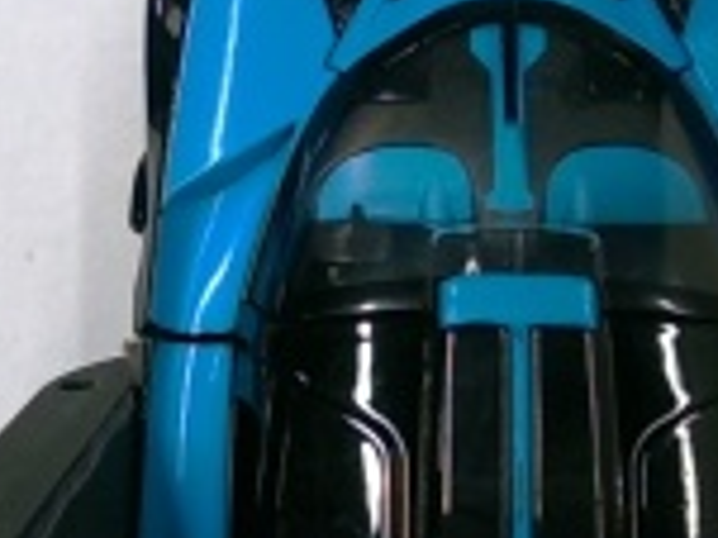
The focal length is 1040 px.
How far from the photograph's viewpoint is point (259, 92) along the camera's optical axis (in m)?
0.082

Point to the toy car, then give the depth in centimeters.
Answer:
[511,249], 7.4 centimeters

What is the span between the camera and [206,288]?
78 millimetres

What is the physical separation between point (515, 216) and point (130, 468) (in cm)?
3.4

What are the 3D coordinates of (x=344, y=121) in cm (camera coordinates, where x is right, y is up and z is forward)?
(-0.1, 1.1, 8.2)

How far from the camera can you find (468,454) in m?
0.066

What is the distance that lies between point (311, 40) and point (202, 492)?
0.036 meters

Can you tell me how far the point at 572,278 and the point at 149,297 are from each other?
0.105 ft

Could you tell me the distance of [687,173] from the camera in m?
0.078

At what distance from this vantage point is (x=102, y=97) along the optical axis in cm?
12.0

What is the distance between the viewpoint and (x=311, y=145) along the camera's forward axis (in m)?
0.081

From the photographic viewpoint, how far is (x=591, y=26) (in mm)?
82

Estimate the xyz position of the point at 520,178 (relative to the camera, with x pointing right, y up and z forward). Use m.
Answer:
(0.012, 0.007, 0.078)

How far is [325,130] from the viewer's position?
3.20 inches
